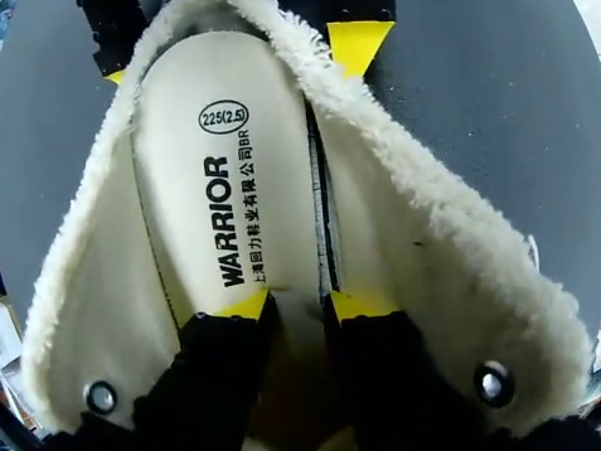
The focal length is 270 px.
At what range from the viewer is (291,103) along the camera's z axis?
3.30 inches

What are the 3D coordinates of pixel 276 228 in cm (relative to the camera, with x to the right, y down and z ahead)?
(-0.9, 0.1, 9.6)

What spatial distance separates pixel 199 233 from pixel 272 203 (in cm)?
2.9

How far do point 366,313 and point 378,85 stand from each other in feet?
0.29

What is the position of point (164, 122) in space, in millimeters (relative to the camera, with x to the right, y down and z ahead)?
(-48, -35, 80)

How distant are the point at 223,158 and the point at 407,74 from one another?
0.277ft

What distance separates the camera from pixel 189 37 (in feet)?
0.24

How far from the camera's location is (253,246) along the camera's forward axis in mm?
96

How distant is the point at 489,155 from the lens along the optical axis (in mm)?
97

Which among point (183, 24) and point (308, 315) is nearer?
point (183, 24)

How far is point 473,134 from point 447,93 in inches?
0.84

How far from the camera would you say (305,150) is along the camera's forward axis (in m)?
0.09

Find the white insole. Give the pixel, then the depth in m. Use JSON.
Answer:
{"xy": [214, 178], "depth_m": 0.087}

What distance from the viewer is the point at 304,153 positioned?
0.292ft

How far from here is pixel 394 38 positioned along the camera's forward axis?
0.301 ft

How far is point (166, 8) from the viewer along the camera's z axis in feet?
0.20

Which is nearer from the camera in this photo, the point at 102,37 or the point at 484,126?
the point at 102,37
